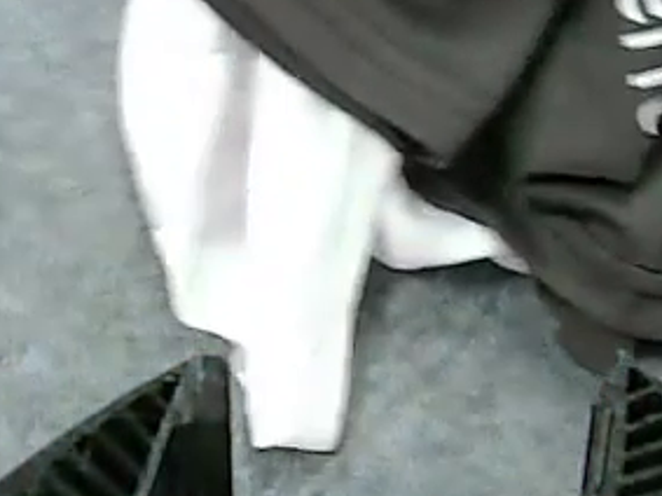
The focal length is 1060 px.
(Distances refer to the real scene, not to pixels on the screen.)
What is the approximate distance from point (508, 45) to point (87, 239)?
115mm

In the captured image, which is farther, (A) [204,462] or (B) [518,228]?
(B) [518,228]

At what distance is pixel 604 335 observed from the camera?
10.33 inches

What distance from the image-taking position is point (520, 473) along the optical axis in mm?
254

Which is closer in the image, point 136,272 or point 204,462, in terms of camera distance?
point 204,462

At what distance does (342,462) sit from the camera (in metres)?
0.253

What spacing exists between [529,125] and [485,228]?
0.093ft

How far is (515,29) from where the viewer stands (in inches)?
9.87

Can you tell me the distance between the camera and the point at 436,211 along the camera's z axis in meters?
0.272

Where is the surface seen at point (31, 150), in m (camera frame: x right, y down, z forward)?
(-0.079, -0.026, 0.277)

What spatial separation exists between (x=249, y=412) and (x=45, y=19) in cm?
12.3

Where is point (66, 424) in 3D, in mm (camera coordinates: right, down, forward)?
(-64, 43, 255)

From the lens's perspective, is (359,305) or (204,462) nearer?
(204,462)

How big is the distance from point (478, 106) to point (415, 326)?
0.056 metres

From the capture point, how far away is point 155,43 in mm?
276

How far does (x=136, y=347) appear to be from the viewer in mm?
261

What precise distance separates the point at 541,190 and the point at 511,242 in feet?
0.050

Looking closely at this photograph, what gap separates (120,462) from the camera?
112mm

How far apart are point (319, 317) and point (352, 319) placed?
0.011m

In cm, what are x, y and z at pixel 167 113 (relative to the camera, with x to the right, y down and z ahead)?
(-4.3, -3.5, 27.3)

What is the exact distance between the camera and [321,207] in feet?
0.804
